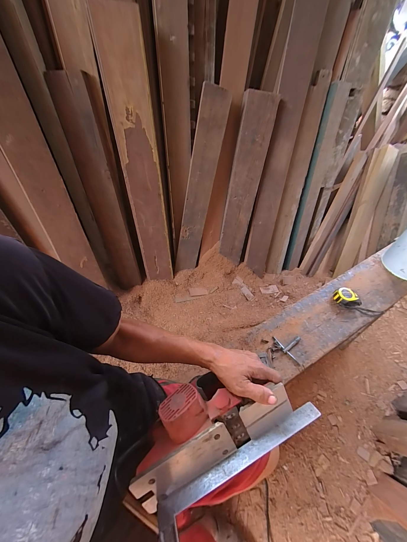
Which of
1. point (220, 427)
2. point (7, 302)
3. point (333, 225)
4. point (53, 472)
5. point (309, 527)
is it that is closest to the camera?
point (7, 302)

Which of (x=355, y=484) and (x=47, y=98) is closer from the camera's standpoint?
(x=47, y=98)

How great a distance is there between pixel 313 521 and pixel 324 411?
39.1 centimetres

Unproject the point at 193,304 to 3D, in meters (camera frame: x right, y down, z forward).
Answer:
(-0.047, 0.164, 0.978)

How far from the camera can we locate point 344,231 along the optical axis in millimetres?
1339

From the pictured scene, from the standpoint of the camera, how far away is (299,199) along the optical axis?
39.56 inches

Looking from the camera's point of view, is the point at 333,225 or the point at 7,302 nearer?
the point at 7,302

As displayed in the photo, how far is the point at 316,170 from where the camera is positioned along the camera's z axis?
0.983 m

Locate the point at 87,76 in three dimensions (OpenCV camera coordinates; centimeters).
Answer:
(-31.5, -52.9, 54.4)

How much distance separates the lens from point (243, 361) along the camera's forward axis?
14.41 inches

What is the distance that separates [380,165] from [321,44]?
785mm

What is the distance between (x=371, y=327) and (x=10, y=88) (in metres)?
1.818

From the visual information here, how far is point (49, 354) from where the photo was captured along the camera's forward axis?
22.9 cm

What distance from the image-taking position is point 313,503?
79.8 centimetres

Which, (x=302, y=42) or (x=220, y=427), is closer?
(x=220, y=427)

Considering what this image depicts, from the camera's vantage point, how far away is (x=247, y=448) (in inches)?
13.40

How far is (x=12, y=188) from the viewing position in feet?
2.019

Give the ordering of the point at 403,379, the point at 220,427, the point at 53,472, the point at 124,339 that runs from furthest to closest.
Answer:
the point at 403,379 > the point at 124,339 > the point at 220,427 > the point at 53,472

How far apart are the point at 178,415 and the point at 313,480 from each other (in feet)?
3.202

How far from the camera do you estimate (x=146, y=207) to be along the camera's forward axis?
0.774 metres

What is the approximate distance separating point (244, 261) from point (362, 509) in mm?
1108

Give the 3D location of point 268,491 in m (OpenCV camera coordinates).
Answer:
(0.273, 0.925, 0.838)

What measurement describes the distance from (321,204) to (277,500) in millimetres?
1392
